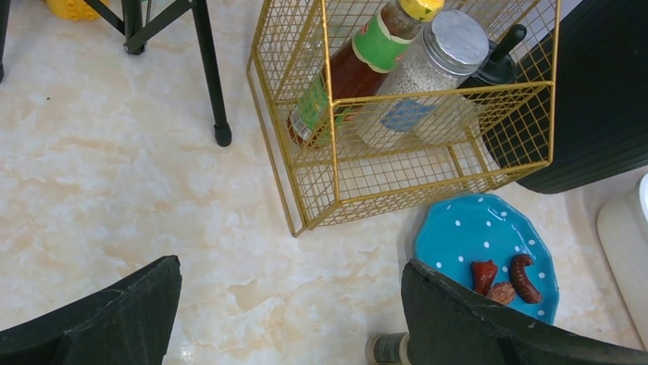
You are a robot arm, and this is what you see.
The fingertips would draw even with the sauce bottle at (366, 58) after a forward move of 212 mm.
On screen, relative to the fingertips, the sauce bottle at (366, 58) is higher.
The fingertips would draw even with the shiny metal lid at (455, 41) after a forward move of 239 mm.
